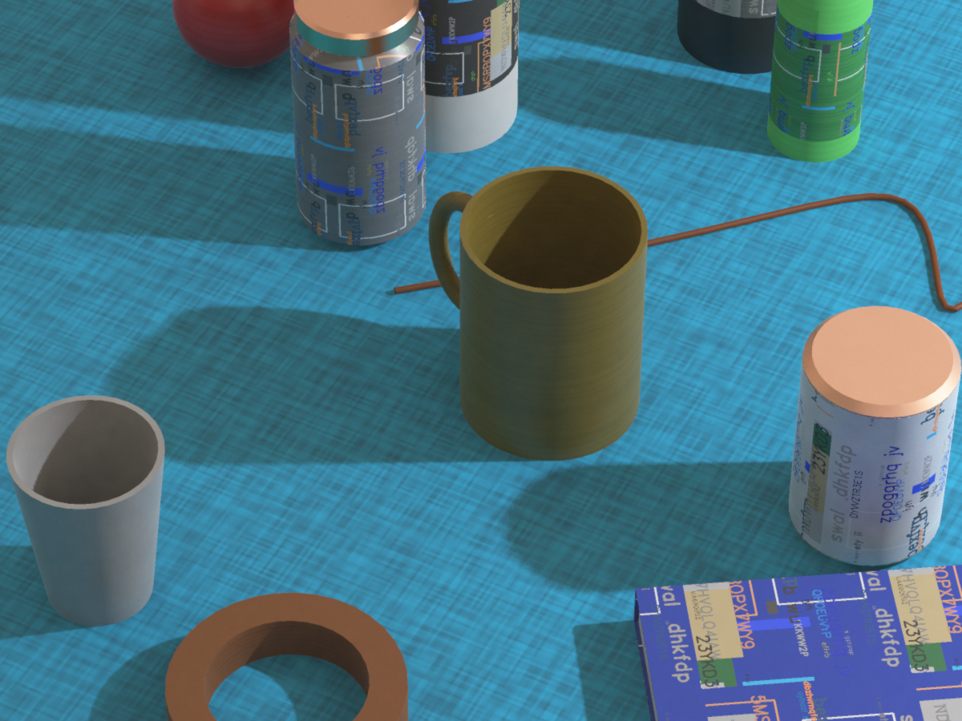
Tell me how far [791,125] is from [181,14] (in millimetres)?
338

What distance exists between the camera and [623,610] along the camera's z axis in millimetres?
1713

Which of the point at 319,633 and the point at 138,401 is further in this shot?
the point at 138,401

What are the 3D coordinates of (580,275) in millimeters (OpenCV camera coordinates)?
(50, -43, 1810)

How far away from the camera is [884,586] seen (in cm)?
169.3

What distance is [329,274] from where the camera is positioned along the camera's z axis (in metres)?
1.878

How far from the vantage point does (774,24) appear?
1.972 m

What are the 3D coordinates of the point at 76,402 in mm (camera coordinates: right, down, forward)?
(-189, 20, 1681)

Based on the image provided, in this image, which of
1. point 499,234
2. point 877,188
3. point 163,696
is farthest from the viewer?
point 877,188

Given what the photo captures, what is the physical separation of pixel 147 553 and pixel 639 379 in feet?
0.887

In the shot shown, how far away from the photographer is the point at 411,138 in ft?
6.072

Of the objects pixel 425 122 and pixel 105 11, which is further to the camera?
pixel 105 11

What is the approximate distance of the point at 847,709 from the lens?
1.639 meters

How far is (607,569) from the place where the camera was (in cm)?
173.1

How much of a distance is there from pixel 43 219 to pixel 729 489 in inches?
15.93

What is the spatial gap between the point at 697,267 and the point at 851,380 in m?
0.230

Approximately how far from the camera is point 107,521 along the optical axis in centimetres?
164.1

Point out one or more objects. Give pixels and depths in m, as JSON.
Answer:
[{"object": "cup", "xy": [90, 468], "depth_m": 1.706}]
